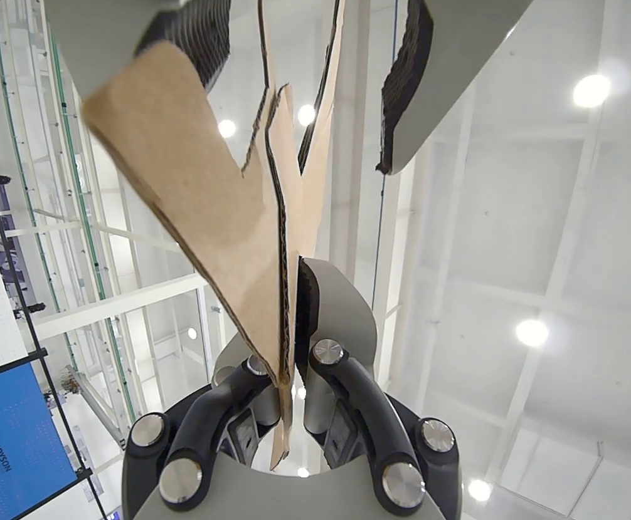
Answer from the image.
**Taking 2 m as the threshold, is the spot at pixel x=456, y=334 beyond it from the camera? True or false?**
true

**Would the spot at pixel x=574, y=171 be more than 1.2 m from the camera in this shot? True or false?**
true

**how far between the spot at pixel x=456, y=334 and the spot at pixel x=574, y=171**
About 2.15 m.

**Could you check if the spot at pixel x=591, y=119 is closer to the camera than 1 m? True or false?**
false

**Depth of the spot at pixel x=562, y=344 from the viewer?**
The spot at pixel x=562, y=344 sits about 3.12 m away.

**Depth reading at the spot at pixel x=616, y=329?**
Around 2.80 m.

**Find the distance between the spot at pixel x=320, y=378 and the camera.**
Roughly 0.08 m.

**Give me the range from the camera to the spot at pixel x=100, y=292.**
Roughly 4.89 m from the viewpoint.

